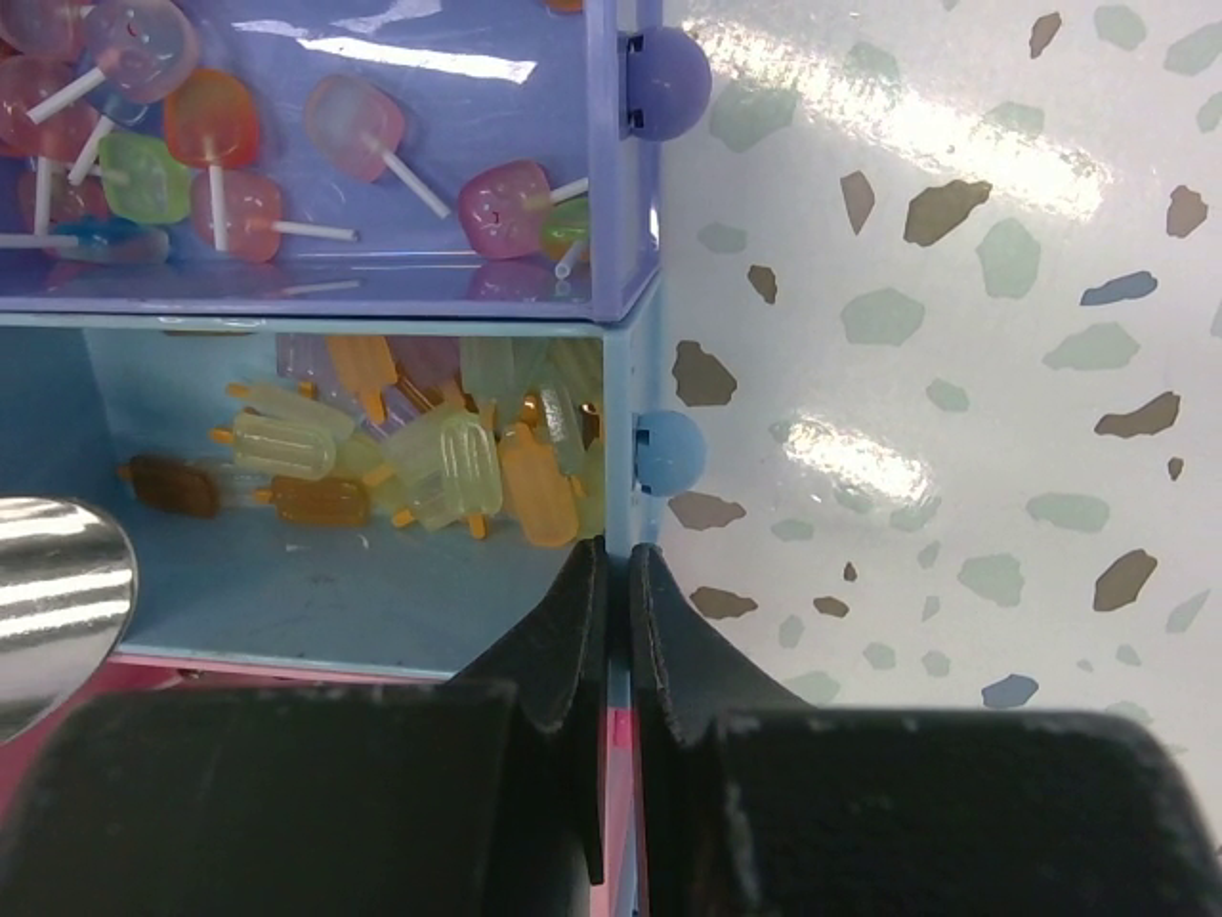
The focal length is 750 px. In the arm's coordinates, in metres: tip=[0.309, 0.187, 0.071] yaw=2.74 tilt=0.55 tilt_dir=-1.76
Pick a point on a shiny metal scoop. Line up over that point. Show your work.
Shiny metal scoop: pixel (65, 554)
Going straight down, the gripper lands at: (649, 463)
Error right in the picture ~ -0.113 m
Error up in the picture ~ -0.001 m
Picture right, in the arm's axes = (cos(yaw), sin(yaw)) = (cos(2.74), sin(2.74)) = (-0.920, 0.391)
Picture up, in the arm's axes = (-sin(yaw), cos(yaw)) = (-0.391, -0.920)
Move = error right * picture right + error up * picture up = -0.113 * (-0.920, 0.391) + (-0.001) * (-0.391, -0.920) = (0.104, -0.043) m
Target = tip + move = (0.309, 0.187) + (0.104, -0.043) = (0.413, 0.144) m
Length of the move = sqrt(0.104**2 + (-0.043)**2) = 0.113 m
Lined up already (within 0.02 m)? 0.113 >= 0.02, so no
